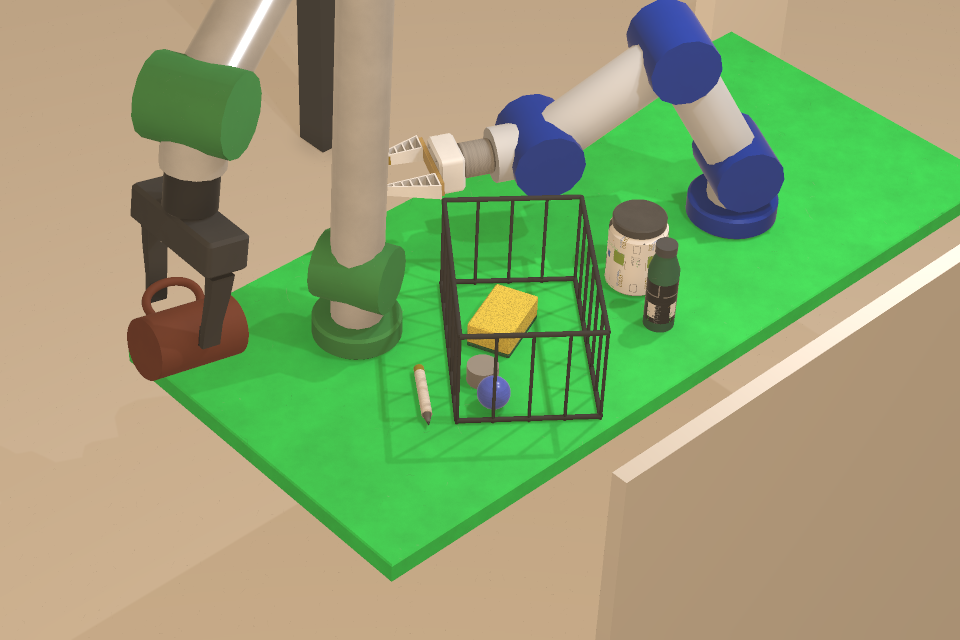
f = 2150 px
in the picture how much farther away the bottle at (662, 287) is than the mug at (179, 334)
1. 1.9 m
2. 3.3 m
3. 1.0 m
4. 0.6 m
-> 4. 0.6 m
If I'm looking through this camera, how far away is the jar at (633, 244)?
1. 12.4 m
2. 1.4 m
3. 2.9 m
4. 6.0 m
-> 3. 2.9 m
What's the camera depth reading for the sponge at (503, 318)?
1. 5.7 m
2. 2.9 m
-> 2. 2.9 m
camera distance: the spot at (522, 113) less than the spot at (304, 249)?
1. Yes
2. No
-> 1. Yes
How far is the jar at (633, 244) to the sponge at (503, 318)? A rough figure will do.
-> 0.2 m.
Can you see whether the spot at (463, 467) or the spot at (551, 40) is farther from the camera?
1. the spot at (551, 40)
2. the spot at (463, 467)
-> 1. the spot at (551, 40)
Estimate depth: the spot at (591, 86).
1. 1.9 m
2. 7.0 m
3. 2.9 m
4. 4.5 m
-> 3. 2.9 m
